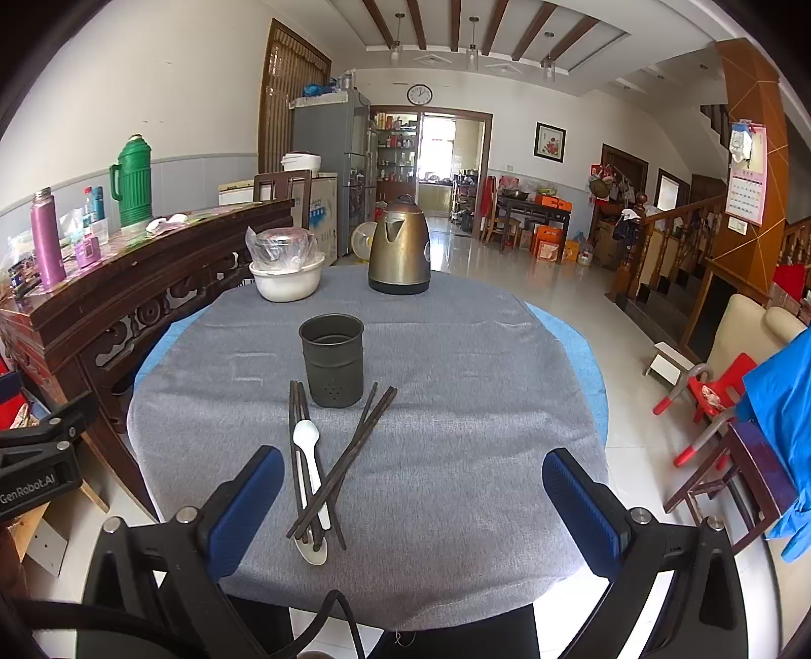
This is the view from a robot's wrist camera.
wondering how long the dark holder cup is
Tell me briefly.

close to 12.3 cm

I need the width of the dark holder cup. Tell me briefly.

About 7.3 cm.

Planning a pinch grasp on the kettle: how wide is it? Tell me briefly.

Something like 13.7 cm.

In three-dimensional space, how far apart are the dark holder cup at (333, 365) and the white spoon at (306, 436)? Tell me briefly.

It comes to 8.8 cm.

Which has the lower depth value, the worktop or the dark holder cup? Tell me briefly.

the dark holder cup

